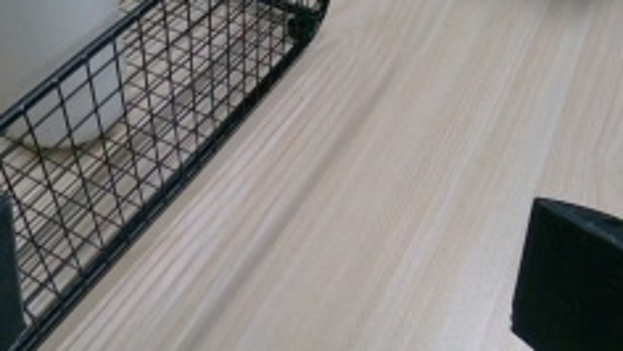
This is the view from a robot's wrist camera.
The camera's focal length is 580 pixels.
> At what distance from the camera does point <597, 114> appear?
approx. 33.7cm
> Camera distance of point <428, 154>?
approx. 30.1cm
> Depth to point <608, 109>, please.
approx. 34.1cm
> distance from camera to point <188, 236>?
approx. 24.8cm
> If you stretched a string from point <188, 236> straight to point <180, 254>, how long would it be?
approx. 1.0cm
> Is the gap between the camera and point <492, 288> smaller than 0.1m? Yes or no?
no
